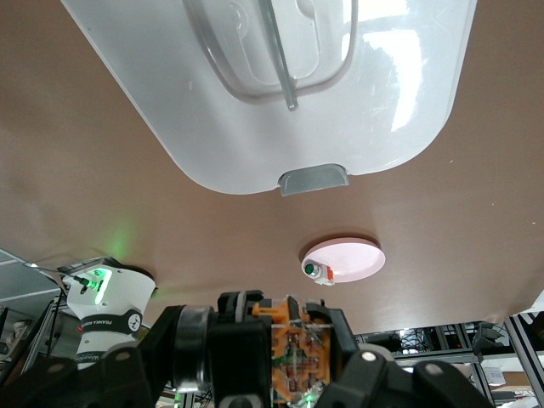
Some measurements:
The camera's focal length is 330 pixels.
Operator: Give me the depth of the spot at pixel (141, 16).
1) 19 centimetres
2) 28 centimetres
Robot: 1
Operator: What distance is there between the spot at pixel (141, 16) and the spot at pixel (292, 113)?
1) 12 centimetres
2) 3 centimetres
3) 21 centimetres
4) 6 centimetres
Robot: 1
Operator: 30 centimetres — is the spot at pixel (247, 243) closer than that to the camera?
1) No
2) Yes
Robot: 1
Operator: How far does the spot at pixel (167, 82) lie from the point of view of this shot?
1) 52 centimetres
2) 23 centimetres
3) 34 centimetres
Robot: 2
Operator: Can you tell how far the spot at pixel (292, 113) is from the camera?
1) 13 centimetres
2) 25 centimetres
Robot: 2
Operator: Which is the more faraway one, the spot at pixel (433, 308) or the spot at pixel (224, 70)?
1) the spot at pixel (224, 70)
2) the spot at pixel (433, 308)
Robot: 2
